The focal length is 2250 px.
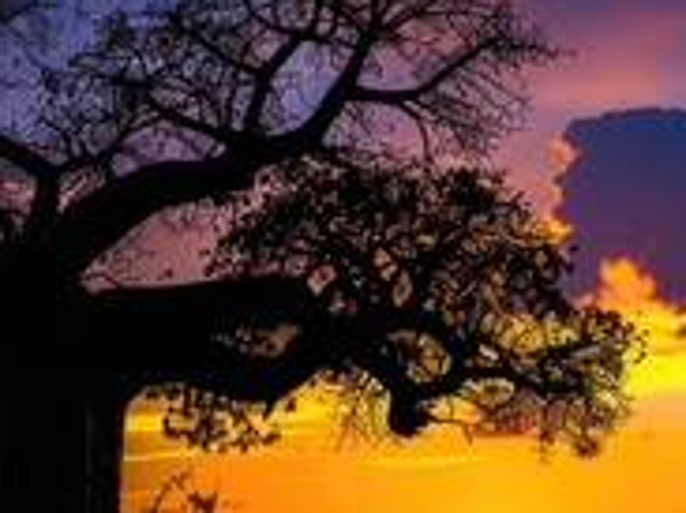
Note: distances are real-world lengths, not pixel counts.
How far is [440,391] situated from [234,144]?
3.85m

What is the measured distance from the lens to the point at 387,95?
92.0 feet

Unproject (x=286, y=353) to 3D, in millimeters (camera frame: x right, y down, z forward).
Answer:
(-648, 1134, 26483)

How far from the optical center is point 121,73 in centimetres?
2841

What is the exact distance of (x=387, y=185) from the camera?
88.2 feet

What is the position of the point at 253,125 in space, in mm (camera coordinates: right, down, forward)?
(-1052, -1556, 26910)

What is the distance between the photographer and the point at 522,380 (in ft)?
92.3

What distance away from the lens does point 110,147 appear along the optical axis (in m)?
29.0

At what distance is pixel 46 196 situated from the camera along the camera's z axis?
2832 centimetres

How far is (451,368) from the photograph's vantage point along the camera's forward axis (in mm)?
27324

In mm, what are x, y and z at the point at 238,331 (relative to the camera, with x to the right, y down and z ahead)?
(-1225, 886, 26776)

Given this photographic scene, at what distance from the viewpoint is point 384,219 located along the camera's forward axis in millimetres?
26492

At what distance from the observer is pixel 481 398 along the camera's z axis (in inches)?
1110
